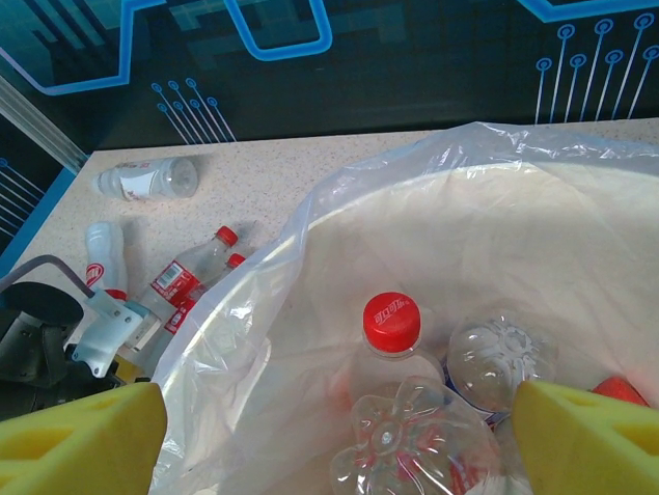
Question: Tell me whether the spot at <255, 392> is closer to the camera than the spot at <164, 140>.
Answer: yes

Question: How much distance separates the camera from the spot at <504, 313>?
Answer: 24.0 centimeters

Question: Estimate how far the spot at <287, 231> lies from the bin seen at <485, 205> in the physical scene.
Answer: 9.1 centimeters

